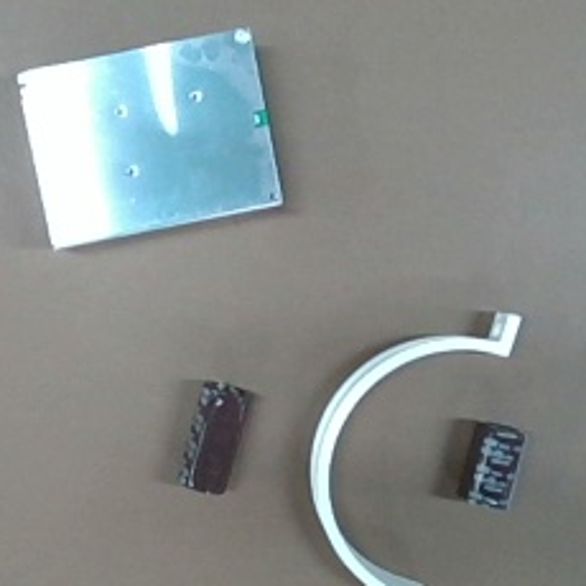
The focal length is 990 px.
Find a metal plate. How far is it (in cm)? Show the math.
Pixel: (154, 141)
Edge pixels: (36, 161), (266, 115)
Span in the image = √((266 - 36)² + (161 - 115)²) = 235 px
True span ≈ 12.8 cm
Depth = focal length × true span / span in the image = 990 × 12.8 / 235 = 53.9 cm
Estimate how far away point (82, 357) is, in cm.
59.3
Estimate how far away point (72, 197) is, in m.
0.545
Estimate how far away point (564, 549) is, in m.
0.605
